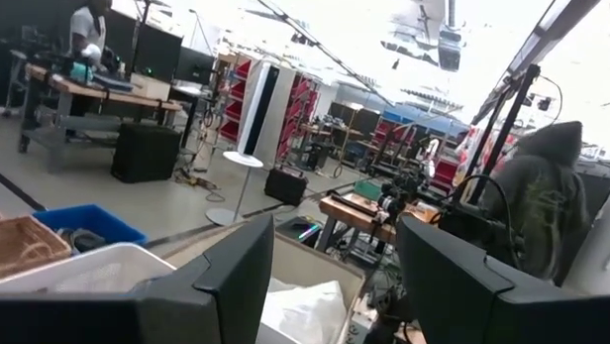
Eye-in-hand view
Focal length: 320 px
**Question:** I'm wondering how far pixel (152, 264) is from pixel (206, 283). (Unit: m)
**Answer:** I get 0.459 meters.

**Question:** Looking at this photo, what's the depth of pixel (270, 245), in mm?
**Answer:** It's 97 millimeters away.

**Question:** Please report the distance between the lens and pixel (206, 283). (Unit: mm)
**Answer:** Around 61 millimeters.

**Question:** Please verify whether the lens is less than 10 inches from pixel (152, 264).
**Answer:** No

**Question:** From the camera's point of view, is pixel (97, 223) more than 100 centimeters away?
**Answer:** Yes

